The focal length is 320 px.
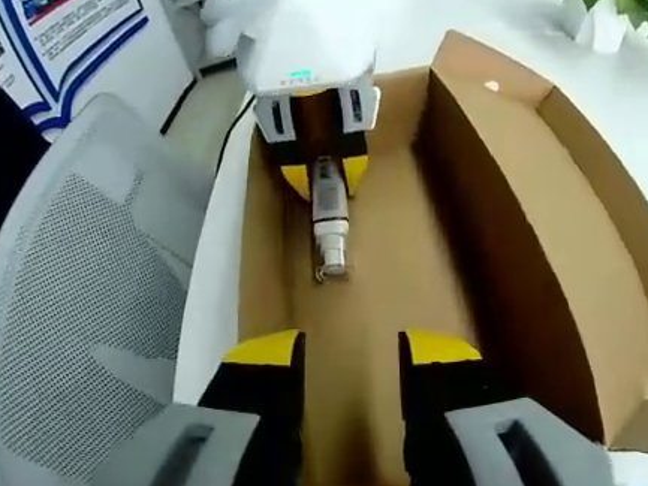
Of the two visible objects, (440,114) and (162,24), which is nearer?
(440,114)

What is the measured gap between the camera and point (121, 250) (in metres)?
0.260

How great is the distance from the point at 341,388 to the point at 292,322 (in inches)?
2.35

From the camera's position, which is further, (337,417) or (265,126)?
(265,126)

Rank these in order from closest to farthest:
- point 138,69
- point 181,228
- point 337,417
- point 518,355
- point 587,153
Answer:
point 518,355 → point 337,417 → point 587,153 → point 181,228 → point 138,69

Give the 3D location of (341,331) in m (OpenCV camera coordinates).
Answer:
(0.012, 0.064, 0.220)

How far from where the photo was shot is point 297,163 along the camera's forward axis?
240 mm

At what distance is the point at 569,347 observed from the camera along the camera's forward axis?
0.110m

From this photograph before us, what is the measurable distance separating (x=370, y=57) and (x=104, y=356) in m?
0.300

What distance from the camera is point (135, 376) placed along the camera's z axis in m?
0.231

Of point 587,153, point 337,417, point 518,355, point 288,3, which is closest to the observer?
point 288,3

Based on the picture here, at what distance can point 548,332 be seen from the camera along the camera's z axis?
0.129 meters

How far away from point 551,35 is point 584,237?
1.696 feet

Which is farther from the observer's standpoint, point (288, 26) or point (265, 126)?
point (265, 126)

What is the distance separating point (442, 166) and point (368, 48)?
0.521 ft

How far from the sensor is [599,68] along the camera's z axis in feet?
1.004

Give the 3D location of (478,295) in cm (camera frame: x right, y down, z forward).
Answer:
(11.0, 4.1, 20.7)

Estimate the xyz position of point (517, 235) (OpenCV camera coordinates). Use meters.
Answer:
(0.109, -0.001, 0.155)

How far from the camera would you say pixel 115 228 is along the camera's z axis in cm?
25.7

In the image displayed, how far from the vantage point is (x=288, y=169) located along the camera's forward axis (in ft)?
0.805

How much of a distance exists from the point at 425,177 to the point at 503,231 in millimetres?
116

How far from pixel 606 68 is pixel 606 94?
107 mm

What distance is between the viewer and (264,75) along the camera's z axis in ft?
0.424
